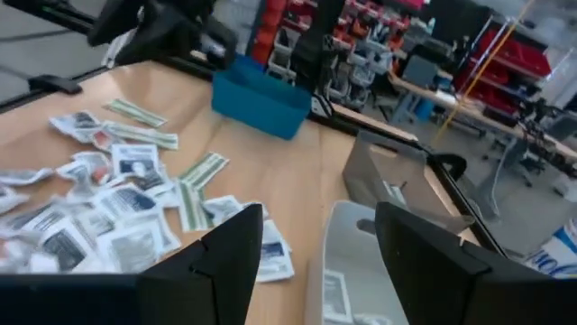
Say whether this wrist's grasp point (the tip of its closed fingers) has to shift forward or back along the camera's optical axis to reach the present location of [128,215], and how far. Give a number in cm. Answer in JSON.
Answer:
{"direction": "forward", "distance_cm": 17.9}

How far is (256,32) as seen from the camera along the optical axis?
95.54 inches

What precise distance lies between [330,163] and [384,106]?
11.230 ft

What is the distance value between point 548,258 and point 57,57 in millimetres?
2825

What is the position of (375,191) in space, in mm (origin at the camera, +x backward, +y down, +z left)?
(-404, 40, -118)

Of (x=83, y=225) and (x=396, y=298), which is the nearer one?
(x=83, y=225)

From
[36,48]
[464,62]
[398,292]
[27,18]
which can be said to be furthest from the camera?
[464,62]

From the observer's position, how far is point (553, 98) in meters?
4.14

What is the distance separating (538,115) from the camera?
2.58 m

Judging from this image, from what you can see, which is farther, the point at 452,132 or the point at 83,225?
the point at 452,132

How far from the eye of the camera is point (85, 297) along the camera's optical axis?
3.5cm

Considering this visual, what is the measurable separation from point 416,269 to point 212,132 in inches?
17.85

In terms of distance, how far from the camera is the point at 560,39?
3853 mm

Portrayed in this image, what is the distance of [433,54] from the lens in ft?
6.72

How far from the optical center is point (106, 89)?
1.570ft

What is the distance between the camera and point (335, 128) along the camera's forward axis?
2.295ft

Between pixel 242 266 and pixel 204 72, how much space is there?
0.64m

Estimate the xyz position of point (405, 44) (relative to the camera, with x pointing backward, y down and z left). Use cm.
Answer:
(-206.8, -84.4, -81.8)

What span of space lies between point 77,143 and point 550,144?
2.91 m

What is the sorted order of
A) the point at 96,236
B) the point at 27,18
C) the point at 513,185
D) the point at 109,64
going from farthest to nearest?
the point at 513,185, the point at 27,18, the point at 109,64, the point at 96,236

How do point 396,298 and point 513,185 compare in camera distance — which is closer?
point 396,298

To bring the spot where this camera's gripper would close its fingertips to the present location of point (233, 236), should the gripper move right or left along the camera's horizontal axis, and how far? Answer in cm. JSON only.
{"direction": "left", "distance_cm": 2.5}

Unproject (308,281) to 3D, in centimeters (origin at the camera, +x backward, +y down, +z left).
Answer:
(-31.2, 12.7, -1.9)

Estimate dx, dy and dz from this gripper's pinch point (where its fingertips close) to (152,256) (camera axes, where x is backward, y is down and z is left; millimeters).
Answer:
(-158, 68, 138)

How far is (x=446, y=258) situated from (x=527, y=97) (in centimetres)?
518.5

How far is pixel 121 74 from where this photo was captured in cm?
53.7

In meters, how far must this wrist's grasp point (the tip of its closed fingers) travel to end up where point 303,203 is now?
0.32
